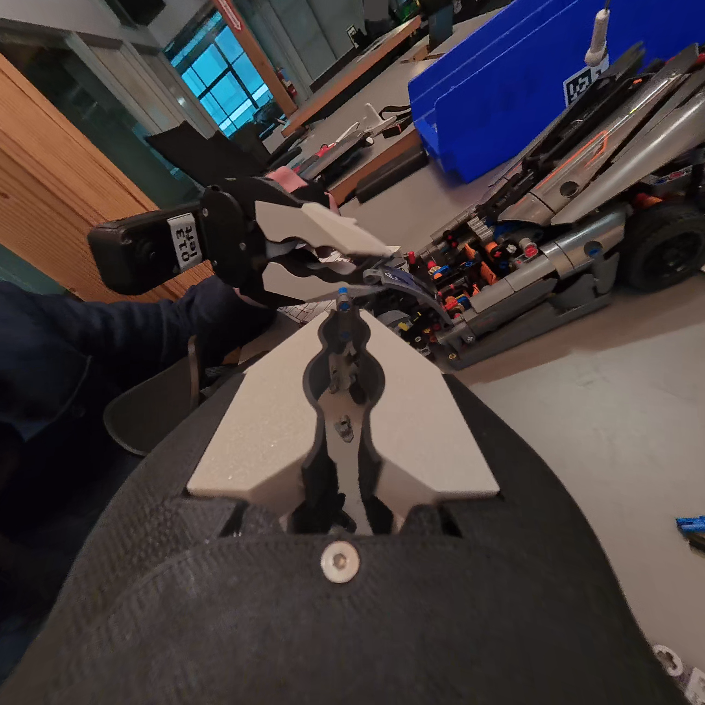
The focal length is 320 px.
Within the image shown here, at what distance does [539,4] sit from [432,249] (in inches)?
17.06

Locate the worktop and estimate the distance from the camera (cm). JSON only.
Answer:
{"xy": [560, 415], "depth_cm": 18.0}

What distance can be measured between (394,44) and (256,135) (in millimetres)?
4380

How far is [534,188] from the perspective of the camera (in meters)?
0.191

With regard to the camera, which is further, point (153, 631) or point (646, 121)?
point (646, 121)

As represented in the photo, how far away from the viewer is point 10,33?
2.378 meters

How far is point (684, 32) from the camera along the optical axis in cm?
29.8

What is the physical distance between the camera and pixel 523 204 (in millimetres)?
191

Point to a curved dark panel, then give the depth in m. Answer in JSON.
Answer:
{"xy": [408, 282], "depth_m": 0.195}

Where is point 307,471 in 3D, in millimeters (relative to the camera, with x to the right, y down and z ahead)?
(-10, 26, 70)

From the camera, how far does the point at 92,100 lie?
329.7 cm

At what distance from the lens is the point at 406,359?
10.1 centimetres

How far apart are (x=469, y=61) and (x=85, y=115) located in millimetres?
4601

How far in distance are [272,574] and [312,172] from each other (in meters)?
0.681

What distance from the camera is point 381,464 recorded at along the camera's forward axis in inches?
2.77

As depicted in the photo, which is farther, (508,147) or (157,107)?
(157,107)

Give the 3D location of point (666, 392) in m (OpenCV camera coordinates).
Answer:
(0.154, 0.019, 0.161)

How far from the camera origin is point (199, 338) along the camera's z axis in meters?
0.432

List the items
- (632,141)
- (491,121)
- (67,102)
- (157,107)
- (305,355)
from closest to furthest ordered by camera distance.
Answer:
(305,355), (632,141), (491,121), (67,102), (157,107)
